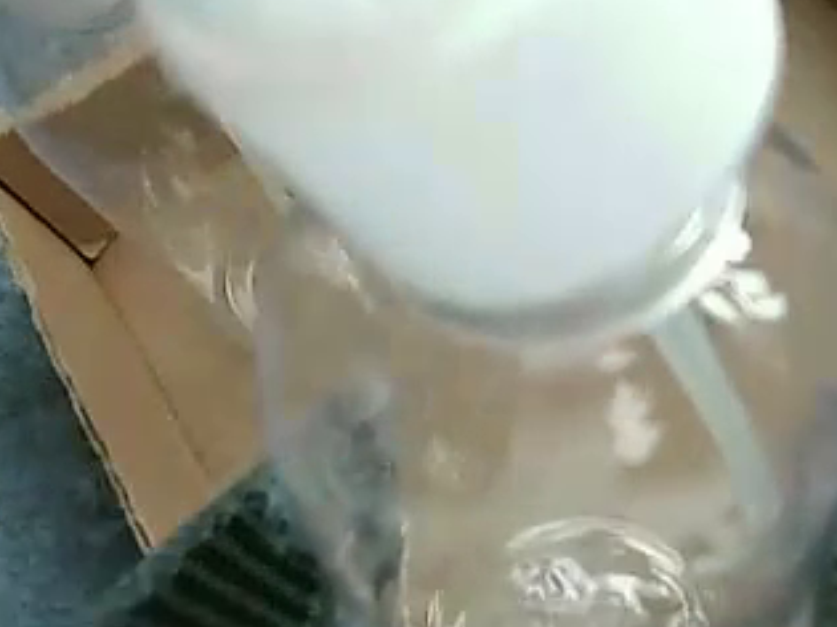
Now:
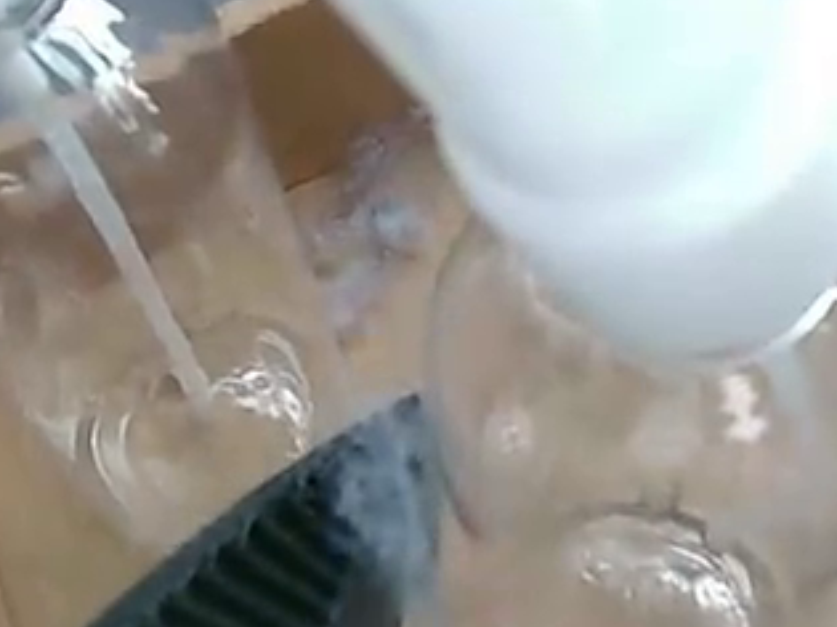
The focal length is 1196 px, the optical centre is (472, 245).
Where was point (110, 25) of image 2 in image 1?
moved
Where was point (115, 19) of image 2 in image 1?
moved
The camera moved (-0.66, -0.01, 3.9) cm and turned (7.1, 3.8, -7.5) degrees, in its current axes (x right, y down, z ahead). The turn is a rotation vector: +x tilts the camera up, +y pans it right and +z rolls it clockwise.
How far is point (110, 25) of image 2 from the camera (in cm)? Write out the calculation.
Match in image 1: it moved, so can't triangulate
Estimated depth ≈ 10.7 cm
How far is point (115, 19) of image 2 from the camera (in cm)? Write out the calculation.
Match in image 1: it moved, so can't triangulate
Estimated depth ≈ 10.7 cm
